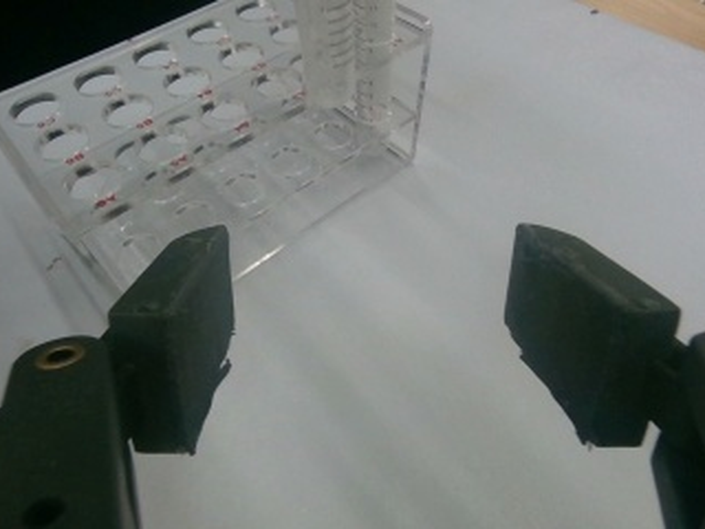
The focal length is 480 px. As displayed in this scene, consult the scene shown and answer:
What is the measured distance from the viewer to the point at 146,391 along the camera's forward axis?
7.2 centimetres

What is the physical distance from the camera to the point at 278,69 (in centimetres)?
17.7

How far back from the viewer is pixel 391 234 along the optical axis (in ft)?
0.72

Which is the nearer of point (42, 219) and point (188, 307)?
point (188, 307)

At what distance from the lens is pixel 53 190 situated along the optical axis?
0.14 m

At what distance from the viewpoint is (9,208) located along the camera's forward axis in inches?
9.17

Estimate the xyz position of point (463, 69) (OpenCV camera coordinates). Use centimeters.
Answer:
(6.7, -11.8, 29.2)

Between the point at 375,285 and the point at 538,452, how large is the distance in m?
0.09

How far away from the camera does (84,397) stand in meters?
0.06

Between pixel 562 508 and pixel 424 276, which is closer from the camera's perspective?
pixel 562 508

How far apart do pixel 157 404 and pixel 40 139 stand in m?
0.13

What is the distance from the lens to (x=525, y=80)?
11.23 inches

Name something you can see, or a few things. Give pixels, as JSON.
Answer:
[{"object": "clear rack", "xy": [201, 142]}]

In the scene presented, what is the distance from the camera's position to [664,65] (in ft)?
0.96

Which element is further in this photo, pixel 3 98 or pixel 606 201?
pixel 606 201

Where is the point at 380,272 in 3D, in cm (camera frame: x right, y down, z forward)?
(1.2, 0.3, 20.8)

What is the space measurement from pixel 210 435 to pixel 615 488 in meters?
0.14

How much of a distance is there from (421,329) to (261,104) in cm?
10.4
